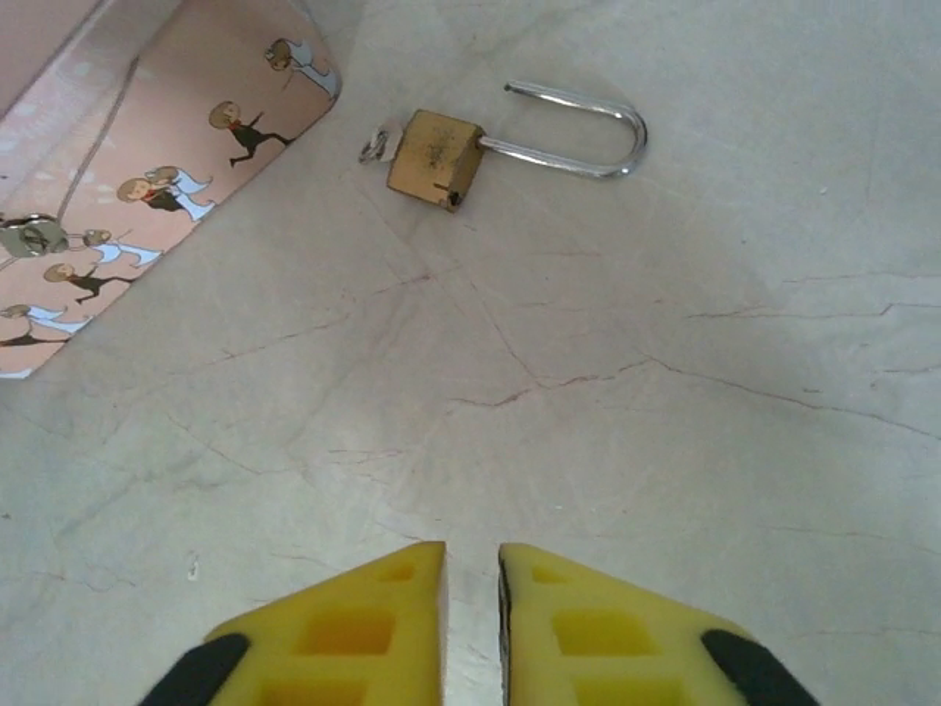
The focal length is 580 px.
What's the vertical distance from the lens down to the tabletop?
18 cm

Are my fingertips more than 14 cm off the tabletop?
No

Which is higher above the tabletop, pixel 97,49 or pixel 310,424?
Pixel 97,49

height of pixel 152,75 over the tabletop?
6 cm

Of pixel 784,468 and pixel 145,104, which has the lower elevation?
Pixel 784,468

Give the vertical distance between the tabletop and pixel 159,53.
7 cm

